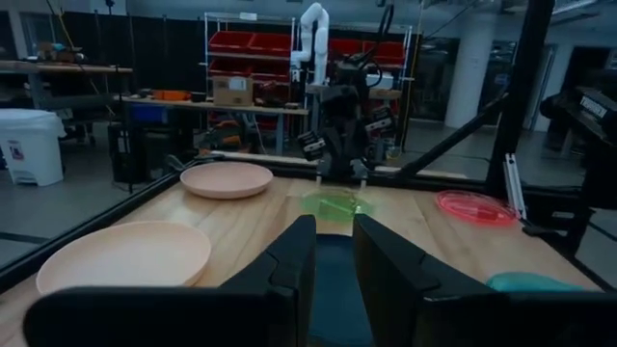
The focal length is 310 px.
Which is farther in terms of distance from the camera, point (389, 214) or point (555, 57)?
point (555, 57)

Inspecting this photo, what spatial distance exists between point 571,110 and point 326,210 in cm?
67.2

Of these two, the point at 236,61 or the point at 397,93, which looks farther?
the point at 236,61

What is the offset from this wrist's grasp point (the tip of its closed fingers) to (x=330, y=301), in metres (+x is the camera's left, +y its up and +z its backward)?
(-0.012, -0.121, -0.241)

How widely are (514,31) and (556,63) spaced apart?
31.78 inches

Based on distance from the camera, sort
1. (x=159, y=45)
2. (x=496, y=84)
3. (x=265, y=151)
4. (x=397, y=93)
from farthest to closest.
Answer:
(x=496, y=84) → (x=159, y=45) → (x=265, y=151) → (x=397, y=93)

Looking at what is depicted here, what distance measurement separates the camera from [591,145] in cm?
71.7

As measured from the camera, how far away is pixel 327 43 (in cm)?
261.3

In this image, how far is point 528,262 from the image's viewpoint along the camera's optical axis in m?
0.478

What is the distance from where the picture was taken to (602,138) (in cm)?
68.8

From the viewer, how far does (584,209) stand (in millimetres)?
727

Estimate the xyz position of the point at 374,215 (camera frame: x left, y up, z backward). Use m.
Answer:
(-0.124, -0.075, -0.604)

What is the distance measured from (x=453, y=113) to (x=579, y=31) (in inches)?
79.89

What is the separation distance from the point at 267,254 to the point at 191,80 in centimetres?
506.1

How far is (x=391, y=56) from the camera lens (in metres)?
4.492

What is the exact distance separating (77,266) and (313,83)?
8.552ft

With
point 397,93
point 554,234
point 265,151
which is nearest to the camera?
point 554,234

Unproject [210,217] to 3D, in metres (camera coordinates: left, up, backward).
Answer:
(0.176, -0.072, -0.550)

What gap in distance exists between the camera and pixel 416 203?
0.675 meters

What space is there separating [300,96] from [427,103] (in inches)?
118.34

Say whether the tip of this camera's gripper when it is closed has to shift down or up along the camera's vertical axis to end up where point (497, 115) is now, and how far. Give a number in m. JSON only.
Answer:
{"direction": "up", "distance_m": 0.159}

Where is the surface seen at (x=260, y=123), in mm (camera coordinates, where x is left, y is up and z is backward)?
(567, 600, -3561)

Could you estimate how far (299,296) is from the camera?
0.060 metres

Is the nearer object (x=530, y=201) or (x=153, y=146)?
(x=530, y=201)

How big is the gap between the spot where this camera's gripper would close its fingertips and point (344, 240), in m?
0.374

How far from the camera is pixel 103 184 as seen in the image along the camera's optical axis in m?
3.002

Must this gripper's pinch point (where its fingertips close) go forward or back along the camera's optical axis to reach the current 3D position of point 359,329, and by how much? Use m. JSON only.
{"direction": "forward", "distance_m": 0.205}
